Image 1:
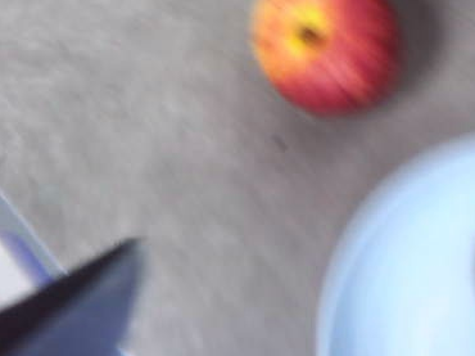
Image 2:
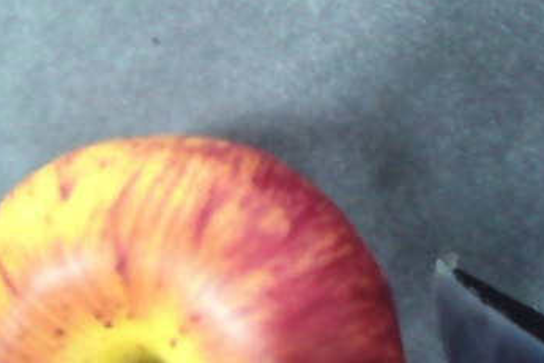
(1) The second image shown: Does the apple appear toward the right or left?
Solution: Left
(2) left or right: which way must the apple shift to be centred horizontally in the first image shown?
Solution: Left
